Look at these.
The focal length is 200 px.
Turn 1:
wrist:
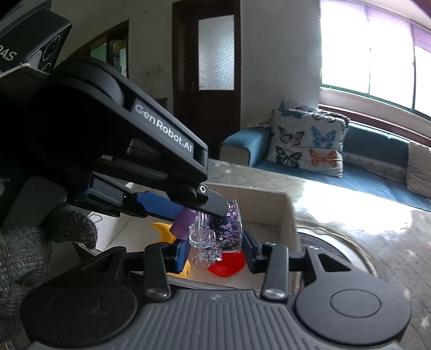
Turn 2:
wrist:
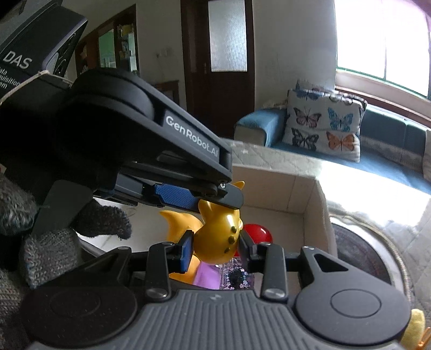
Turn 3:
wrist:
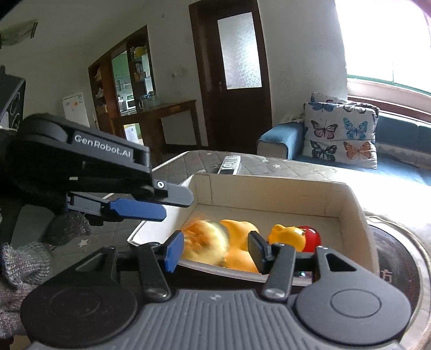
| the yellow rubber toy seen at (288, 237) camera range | 0.8 ft. |
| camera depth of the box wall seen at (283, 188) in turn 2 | 0.9 ft. |
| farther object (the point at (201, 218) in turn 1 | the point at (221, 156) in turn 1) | The point at (221, 156) in turn 1. |
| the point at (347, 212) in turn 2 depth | 1.0 ft. |
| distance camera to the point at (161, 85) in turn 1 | 7.6 ft. |
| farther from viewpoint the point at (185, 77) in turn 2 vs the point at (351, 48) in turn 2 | The point at (185, 77) in turn 2. |
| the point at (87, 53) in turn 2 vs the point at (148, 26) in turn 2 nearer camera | The point at (148, 26) in turn 2. |
